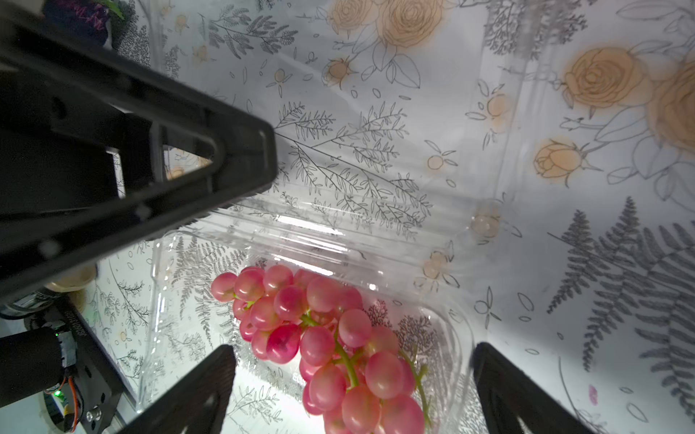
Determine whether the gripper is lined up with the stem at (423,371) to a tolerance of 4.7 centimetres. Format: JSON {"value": false}
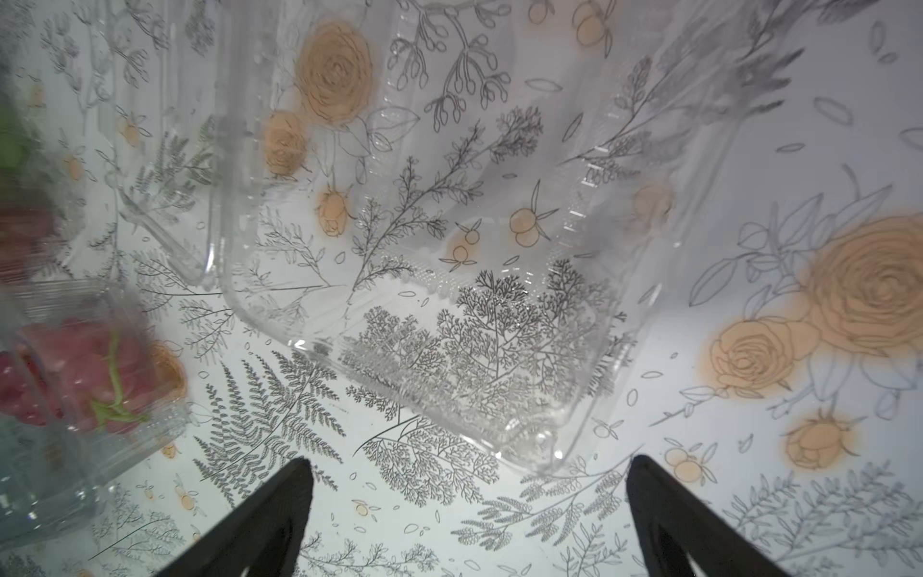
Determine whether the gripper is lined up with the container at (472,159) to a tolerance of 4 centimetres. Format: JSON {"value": false}
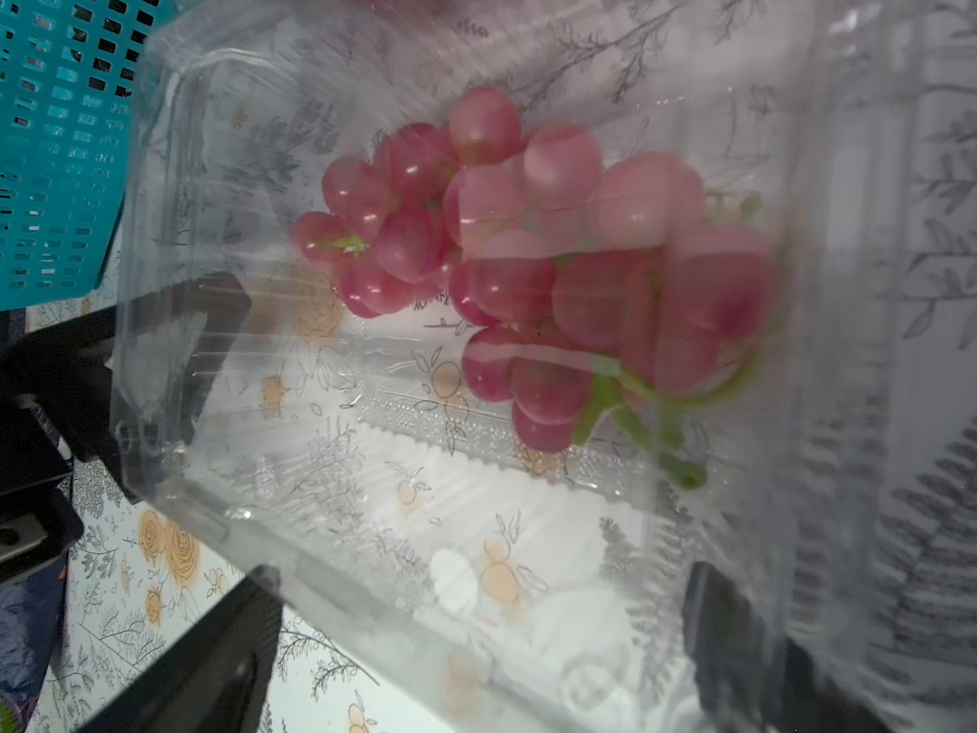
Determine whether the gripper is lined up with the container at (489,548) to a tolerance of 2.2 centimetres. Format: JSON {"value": false}
